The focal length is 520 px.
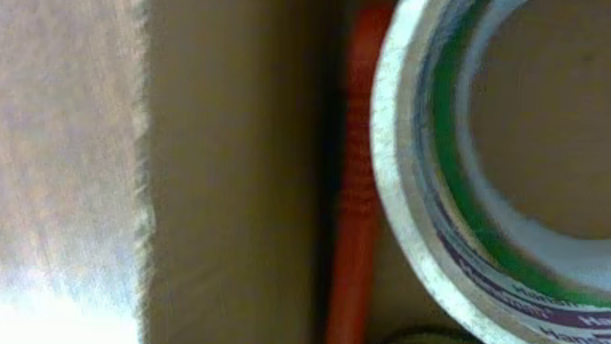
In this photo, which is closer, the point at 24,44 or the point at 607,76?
the point at 607,76

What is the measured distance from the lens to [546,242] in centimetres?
14.5

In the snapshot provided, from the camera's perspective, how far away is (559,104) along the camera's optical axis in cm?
14.6

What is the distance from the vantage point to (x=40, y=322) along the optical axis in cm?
21.6

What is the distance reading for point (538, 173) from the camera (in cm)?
15.0

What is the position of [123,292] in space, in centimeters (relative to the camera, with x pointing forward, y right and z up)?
(20.2, -6.7, -4.5)

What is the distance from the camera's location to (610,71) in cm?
14.0

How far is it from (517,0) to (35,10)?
165 millimetres

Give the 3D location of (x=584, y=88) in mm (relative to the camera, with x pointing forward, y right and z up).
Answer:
(143, 81, 24)

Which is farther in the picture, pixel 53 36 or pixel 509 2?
pixel 53 36

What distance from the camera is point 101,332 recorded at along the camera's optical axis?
0.681ft

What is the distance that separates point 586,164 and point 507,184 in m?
0.02

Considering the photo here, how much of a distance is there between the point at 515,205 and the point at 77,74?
0.16m

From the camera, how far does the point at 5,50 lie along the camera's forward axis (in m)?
0.20

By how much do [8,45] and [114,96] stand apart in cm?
4.6

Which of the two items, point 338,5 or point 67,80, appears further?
point 67,80

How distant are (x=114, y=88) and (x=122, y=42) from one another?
0.02 m

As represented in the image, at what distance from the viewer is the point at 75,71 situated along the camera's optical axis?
19.6 cm

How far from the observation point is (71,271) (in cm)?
20.8

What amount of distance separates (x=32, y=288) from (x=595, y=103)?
8.43 inches

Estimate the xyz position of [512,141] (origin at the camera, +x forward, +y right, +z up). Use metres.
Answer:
(0.151, 0.063, 0.009)
